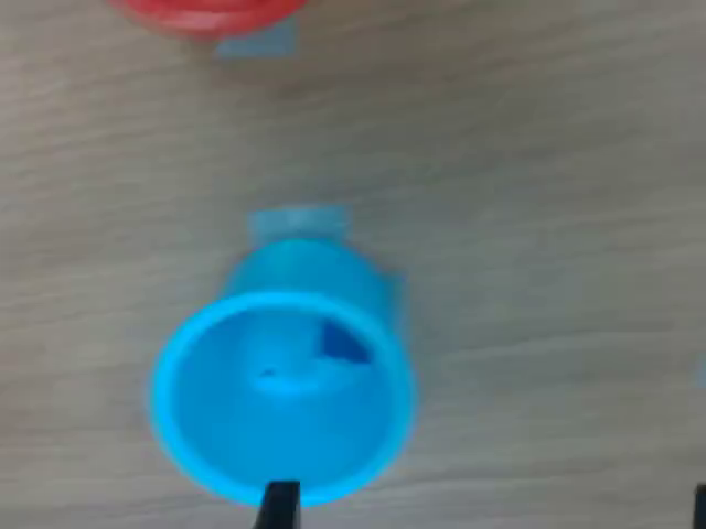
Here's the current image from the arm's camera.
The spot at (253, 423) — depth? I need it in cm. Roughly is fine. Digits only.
31
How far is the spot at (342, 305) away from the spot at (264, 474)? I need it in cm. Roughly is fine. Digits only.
10
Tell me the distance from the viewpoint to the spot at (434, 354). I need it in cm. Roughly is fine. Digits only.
33
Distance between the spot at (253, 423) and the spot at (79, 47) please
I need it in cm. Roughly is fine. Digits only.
18
